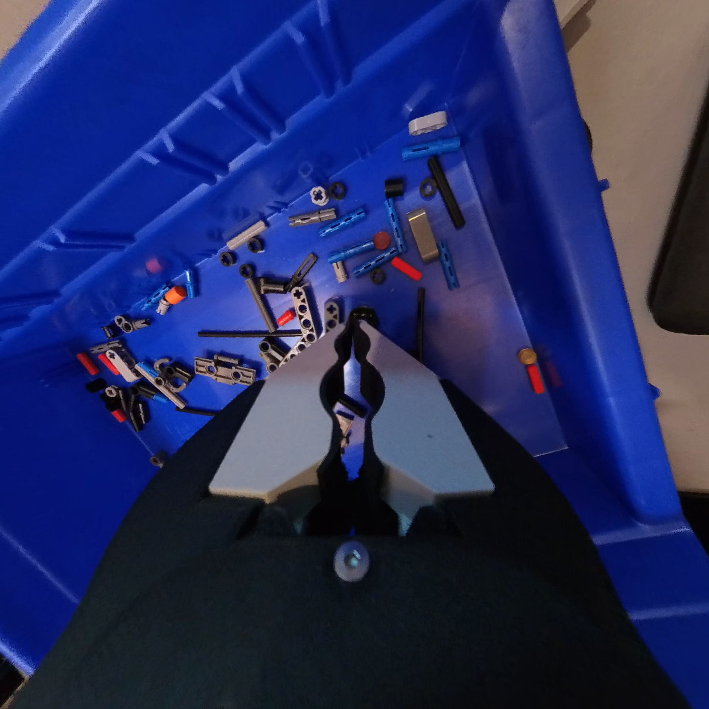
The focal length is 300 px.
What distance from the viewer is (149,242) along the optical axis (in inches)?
4.59

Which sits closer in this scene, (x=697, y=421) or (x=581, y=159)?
(x=581, y=159)

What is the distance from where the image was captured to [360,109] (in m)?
0.10

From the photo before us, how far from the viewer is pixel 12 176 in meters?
0.07

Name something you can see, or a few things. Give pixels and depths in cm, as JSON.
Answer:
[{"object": "blue bin", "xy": [556, 192], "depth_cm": 8.9}]

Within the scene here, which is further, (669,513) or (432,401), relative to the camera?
(669,513)

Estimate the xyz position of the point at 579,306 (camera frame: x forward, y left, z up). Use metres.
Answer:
(0.100, -0.075, 0.016)

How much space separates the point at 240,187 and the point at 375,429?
10.1 cm

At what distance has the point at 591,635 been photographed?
0.04 m

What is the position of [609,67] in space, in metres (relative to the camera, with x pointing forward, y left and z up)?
(0.114, -0.098, 0.110)

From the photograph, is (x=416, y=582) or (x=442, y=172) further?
(x=442, y=172)

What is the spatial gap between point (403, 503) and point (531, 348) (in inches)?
4.78

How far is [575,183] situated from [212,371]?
0.19 m

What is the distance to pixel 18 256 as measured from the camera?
9.1cm

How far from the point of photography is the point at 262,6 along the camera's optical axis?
5.8 cm

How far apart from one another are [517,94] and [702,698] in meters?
0.18

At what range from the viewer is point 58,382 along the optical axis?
0.19 meters

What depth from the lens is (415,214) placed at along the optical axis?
0.13 m
